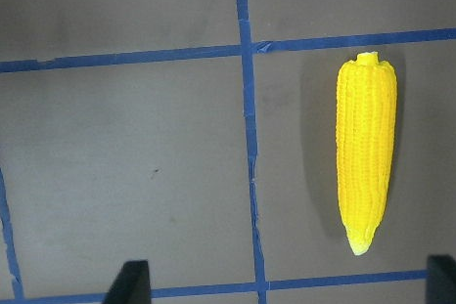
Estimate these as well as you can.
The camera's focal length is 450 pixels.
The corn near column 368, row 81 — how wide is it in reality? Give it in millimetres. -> Approximately 47 mm.
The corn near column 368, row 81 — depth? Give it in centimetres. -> 38 cm or so.
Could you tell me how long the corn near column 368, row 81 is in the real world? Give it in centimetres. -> Roughly 19 cm.
